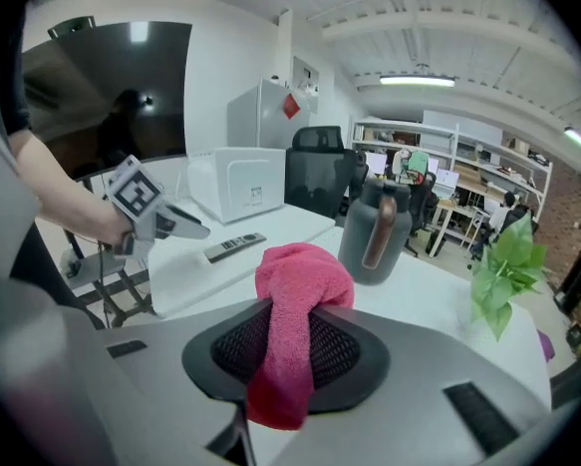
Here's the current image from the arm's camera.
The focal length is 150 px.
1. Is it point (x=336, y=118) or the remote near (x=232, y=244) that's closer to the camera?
remote near (x=232, y=244)
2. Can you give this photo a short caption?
Pink cloth held in an office
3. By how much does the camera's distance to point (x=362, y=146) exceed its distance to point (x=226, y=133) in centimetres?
157.7
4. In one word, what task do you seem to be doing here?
Grasping
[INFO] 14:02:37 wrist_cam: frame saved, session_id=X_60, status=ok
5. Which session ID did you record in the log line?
The session ID in the log line is X_60.
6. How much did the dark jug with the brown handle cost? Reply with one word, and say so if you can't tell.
Unknown
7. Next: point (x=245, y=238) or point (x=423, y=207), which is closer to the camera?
point (x=245, y=238)
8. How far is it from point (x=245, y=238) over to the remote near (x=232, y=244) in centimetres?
4.3
